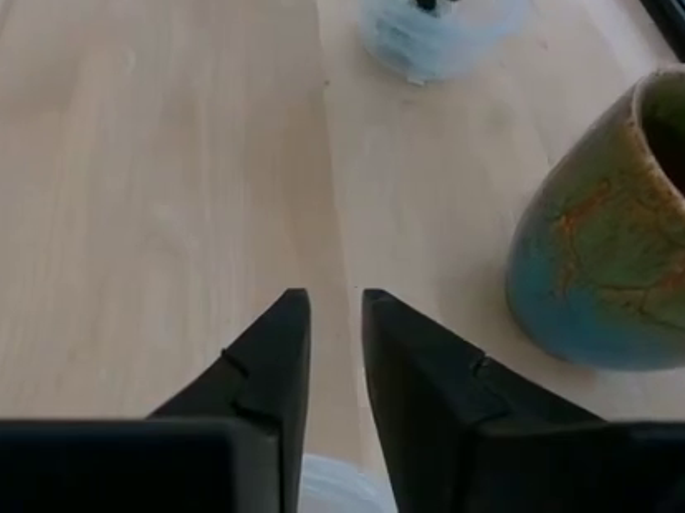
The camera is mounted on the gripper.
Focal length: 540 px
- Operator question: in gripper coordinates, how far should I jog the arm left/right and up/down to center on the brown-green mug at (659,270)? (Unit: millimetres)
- Move the gripper 111 millimetres right and 20 millimetres down.
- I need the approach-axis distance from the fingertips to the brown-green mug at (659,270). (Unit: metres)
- 0.060 metres from the fingertips.
